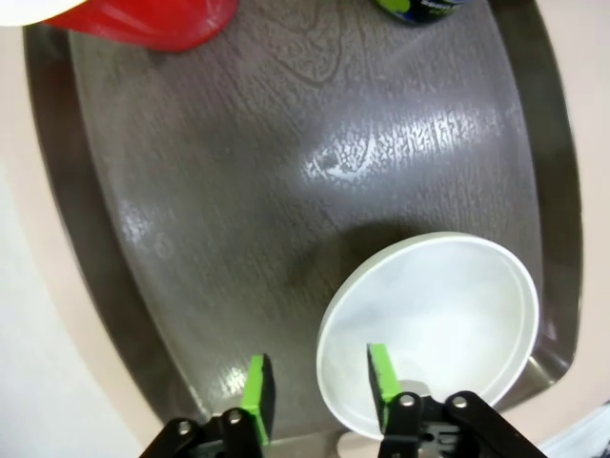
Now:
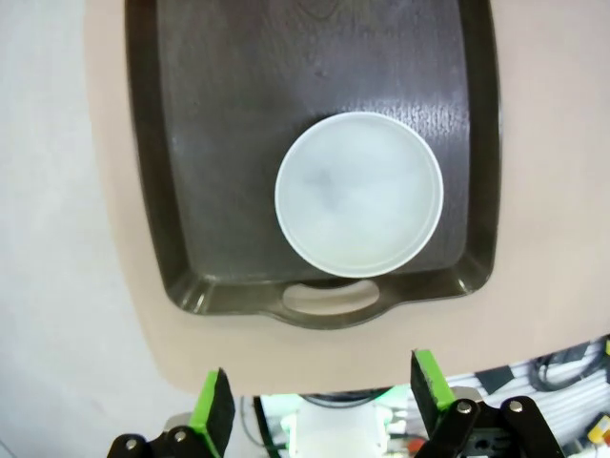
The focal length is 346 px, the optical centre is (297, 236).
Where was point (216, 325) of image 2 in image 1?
out of view
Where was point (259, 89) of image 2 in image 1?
[252, 211]
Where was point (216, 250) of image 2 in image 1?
hidden
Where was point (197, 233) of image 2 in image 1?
[214, 402]
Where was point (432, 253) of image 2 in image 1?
hidden
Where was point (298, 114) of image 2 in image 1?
[317, 237]
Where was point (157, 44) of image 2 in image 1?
[90, 169]
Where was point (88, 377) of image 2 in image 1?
out of view
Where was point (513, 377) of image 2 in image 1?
hidden
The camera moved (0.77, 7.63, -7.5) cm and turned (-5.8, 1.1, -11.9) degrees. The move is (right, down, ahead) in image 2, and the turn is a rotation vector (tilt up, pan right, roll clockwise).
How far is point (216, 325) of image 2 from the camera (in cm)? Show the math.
In image 1: out of view, so can't triangulate
Depth by eye ≈ 32.0 cm
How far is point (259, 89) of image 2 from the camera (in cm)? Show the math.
In image 1: (252, 211)
Lens distortion: too large to triangulate
Depth by eye ≈ 24.3 cm
